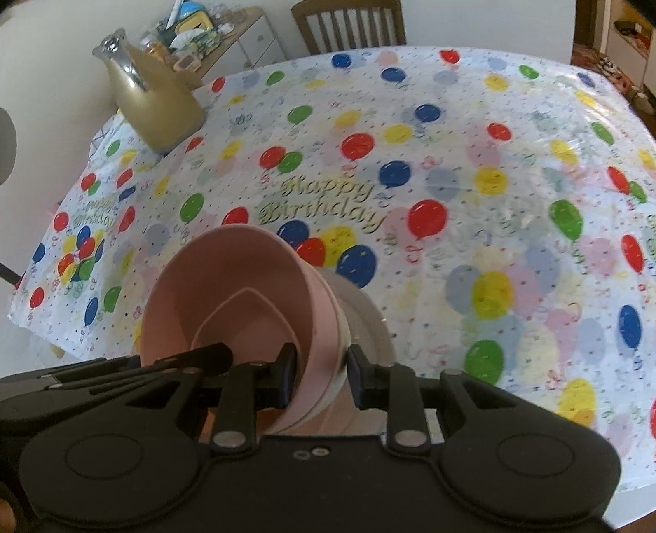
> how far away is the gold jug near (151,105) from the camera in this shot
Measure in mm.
446 millimetres
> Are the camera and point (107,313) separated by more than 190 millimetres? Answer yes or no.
Yes
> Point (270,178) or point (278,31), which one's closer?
Point (270,178)
